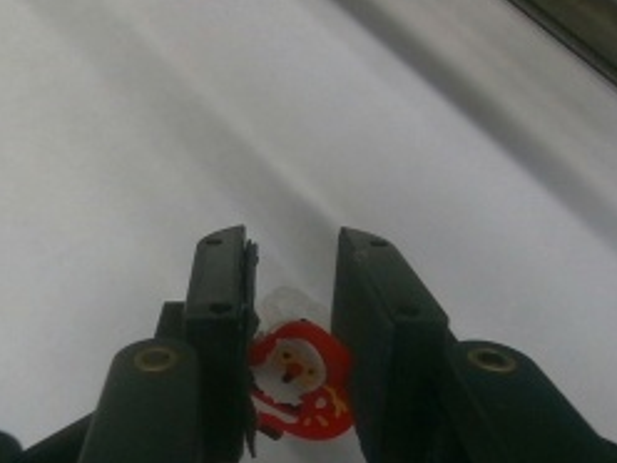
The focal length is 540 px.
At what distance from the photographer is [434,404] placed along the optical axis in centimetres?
7.6

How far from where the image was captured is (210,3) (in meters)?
0.16

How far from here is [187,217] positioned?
0.14 meters

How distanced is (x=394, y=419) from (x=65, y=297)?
8.4 cm

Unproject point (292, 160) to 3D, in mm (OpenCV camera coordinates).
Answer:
(-5, -19, 146)

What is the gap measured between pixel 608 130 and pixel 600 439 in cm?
13.3

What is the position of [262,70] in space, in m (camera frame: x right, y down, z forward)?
(-0.014, -0.046, 0.156)

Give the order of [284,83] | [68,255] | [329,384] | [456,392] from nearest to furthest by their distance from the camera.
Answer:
[456,392], [329,384], [68,255], [284,83]

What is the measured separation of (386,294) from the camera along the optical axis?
0.08 metres

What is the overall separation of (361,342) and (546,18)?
0.457 ft

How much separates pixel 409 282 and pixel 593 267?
88 millimetres

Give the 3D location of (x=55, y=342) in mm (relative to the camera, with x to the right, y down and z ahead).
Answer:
(-58, 26, 118)

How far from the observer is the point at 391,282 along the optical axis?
0.274 ft

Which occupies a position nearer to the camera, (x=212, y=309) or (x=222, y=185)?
(x=212, y=309)

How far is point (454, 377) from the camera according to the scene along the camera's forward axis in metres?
0.07

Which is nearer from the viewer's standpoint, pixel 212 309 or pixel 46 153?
pixel 212 309

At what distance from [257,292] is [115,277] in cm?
3.5

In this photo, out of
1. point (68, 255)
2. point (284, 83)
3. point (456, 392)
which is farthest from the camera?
point (284, 83)

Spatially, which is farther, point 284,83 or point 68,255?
point 284,83

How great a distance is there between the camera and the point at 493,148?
0.523 ft

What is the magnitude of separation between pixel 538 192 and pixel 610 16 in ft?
0.18

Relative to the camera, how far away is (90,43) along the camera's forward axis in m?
0.15

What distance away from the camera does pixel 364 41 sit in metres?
0.17
